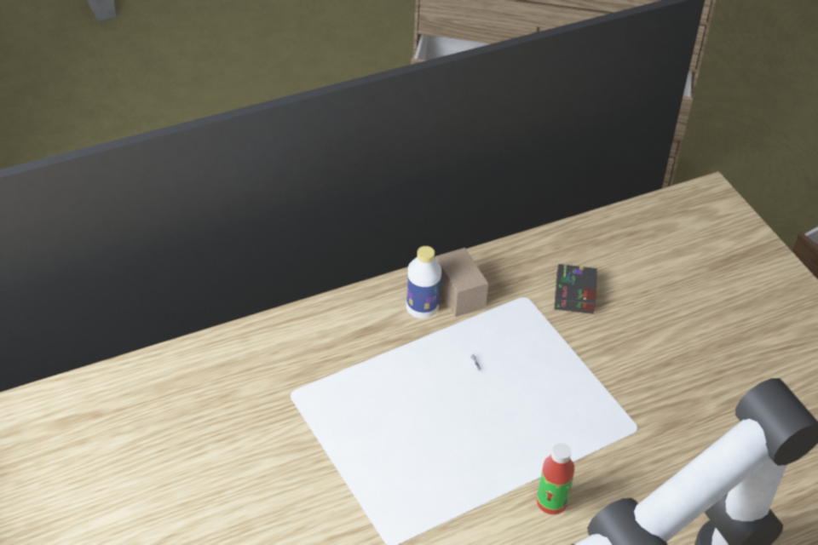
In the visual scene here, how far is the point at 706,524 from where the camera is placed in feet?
7.214

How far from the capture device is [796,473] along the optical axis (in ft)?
7.605

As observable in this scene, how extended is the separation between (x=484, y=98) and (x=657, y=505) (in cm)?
100.8

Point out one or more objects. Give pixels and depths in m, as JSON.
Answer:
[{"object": "box", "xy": [575, 289], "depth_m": 2.560}]

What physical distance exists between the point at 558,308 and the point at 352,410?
0.452m

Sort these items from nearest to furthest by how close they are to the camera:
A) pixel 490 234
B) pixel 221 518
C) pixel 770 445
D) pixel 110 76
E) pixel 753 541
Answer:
pixel 770 445 < pixel 753 541 < pixel 221 518 < pixel 490 234 < pixel 110 76

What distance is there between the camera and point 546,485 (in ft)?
7.205

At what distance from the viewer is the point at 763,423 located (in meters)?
1.918

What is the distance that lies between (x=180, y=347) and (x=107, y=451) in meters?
0.252

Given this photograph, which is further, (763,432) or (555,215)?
(555,215)

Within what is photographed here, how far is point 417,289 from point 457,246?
1.531 feet

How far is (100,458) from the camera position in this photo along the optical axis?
7.504ft

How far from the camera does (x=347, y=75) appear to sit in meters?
4.506

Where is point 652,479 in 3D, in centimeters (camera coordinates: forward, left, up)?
(230.0, -40.8, -34.7)

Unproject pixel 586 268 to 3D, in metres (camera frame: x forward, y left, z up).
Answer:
(2.598, -0.337, 0.007)

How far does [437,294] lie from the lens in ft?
8.224

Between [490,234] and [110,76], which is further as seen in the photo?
[110,76]

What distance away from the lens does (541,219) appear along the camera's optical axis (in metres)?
2.993
